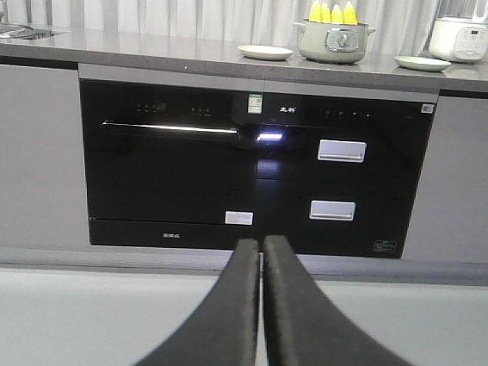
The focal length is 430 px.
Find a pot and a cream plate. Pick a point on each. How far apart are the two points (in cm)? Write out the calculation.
Pot: pixel (325, 41), depth ≈ 145.8 cm
Cream plate: pixel (255, 52), depth ≈ 144.1 cm
Offset in the image plane ≈ 24.3 cm
Depth offset = 145.8 - 144.1 = 1.7 cm
Straight-line distance = sqrt(offset in the image plane^2 + depth offset^2) = sqrt(24.3^2 + 1.7^2) = 24.4 cm
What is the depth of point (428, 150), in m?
1.509
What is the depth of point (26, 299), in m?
1.435
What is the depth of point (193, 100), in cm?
140.7
